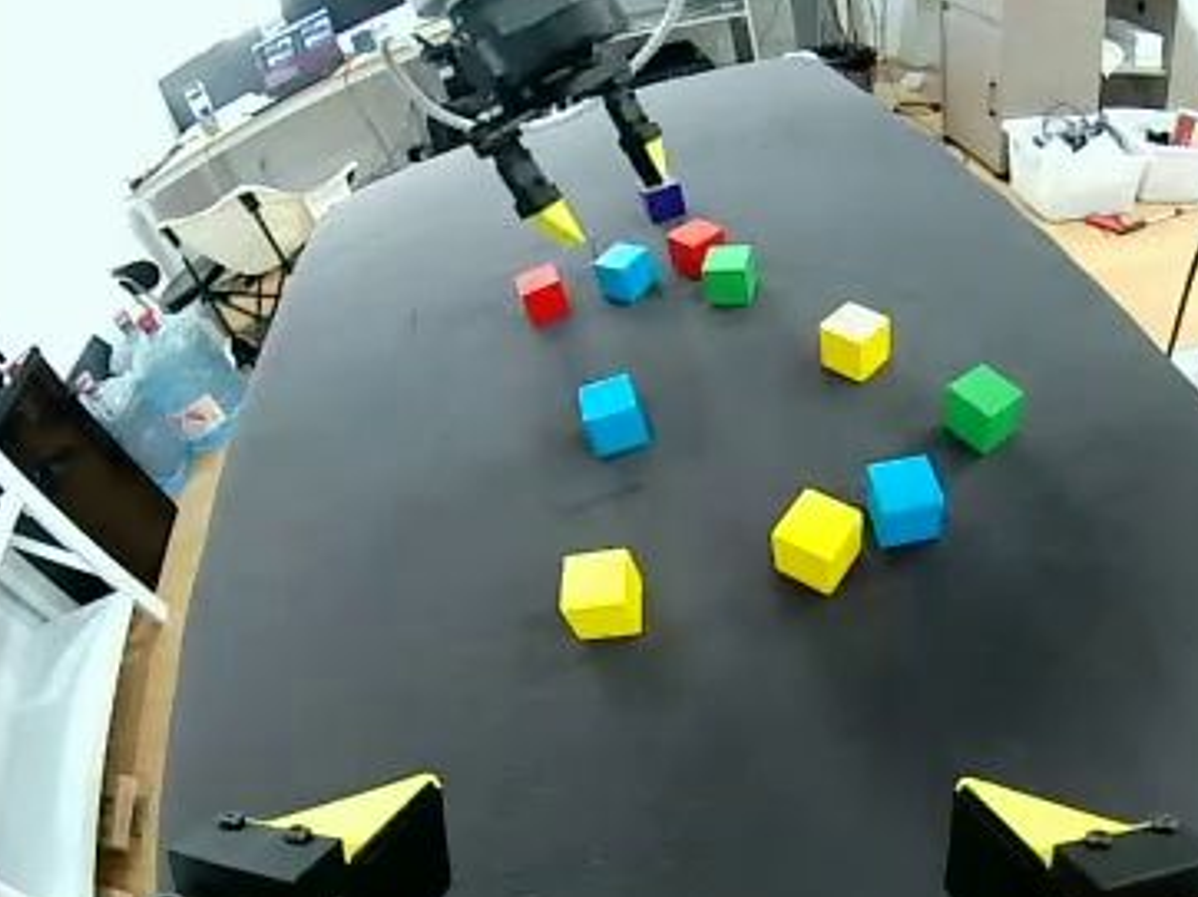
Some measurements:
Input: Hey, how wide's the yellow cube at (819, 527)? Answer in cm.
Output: About 3.7 cm across.
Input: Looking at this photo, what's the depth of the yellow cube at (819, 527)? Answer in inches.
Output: It's 12.1 in away.
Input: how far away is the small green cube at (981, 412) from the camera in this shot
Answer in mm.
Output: The depth is 330 mm.
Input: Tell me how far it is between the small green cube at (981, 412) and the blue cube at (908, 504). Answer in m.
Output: 0.074 m
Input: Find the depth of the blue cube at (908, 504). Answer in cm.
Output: Approximately 30.5 cm.
